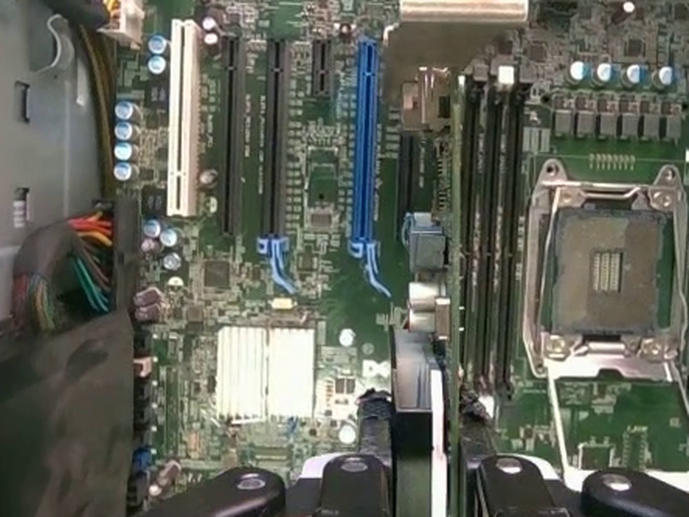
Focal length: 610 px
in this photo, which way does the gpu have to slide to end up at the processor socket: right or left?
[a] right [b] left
a
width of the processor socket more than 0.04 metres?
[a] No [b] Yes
b
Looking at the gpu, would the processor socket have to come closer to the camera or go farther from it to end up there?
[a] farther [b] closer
b
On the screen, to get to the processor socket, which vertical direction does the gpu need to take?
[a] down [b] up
b
